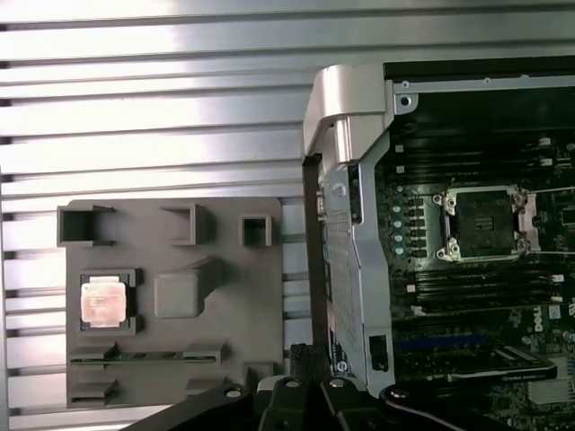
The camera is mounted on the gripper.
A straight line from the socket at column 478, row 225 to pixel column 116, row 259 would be 37 centimetres long.
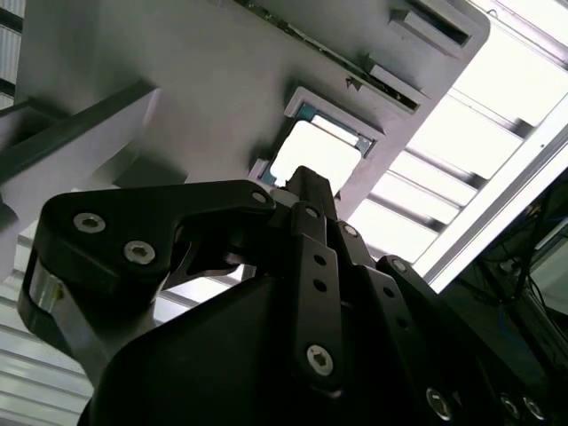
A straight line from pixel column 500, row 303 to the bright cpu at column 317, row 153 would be 99 centimetres long.
